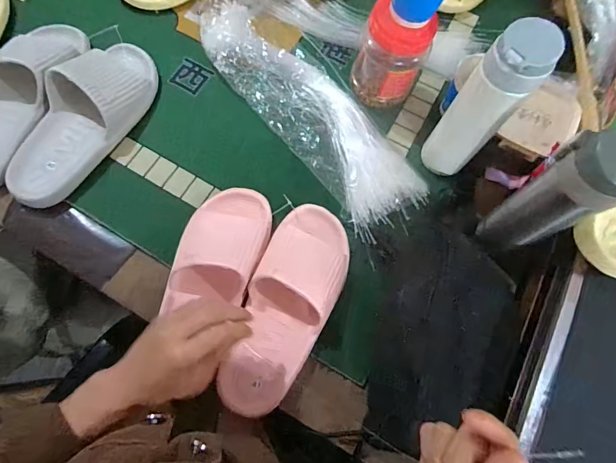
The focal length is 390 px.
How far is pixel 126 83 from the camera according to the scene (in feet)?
1.775

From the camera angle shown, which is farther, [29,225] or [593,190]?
[29,225]

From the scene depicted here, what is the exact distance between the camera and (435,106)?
634mm

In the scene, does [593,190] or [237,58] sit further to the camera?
[237,58]

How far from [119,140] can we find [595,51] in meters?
0.793

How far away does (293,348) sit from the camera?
1.539 feet

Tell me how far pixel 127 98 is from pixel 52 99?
10.2 cm

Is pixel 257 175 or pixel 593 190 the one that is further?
pixel 257 175

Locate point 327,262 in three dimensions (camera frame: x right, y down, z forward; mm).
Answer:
(23, 37, 491)

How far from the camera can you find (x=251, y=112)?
58.8 cm

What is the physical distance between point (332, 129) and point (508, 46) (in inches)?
10.07

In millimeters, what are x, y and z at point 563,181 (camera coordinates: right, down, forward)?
(248, -49, 397)

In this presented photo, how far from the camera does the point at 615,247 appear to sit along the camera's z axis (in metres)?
0.447

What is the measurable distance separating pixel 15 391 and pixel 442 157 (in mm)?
785

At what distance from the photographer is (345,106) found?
1.967ft

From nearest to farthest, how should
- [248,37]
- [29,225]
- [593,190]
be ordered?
[593,190]
[29,225]
[248,37]

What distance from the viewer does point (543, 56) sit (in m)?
0.376

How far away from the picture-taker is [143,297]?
48.6 cm

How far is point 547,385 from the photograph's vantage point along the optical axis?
0.415 meters

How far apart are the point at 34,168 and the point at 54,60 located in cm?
15.5

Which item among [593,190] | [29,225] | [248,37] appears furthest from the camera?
[248,37]

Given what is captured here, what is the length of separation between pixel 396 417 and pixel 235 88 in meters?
0.498

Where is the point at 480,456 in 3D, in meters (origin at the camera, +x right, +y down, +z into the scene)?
(0.121, 0.158, 0.293)
